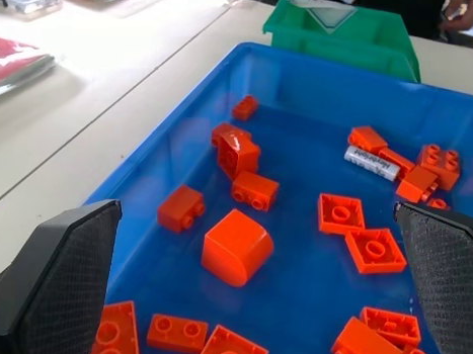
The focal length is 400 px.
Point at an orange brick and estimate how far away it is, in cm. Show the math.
Position in the image: (171, 333)
Opposite edges: (149, 329), (205, 339)
Size in pixels = √((205 - 149)² + (339 - 329)²) = 57 px
True size ≈ 3.0 cm
Distance = focal length · true size / size in pixels = 400 · 3.0 / 57 = 21.1 cm
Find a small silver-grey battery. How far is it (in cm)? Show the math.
Position in the image: (360, 157)
Opposite edges: (346, 150), (397, 175)
Size in pixels = √((397 - 346)² + (175 - 150)²) = 57 px
True size ≈ 4.5 cm
Distance = focal length · true size / size in pixels = 400 · 4.5 / 57 = 31.6 cm
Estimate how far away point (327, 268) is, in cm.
25.6
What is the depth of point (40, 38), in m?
0.493
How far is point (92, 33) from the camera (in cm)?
51.8
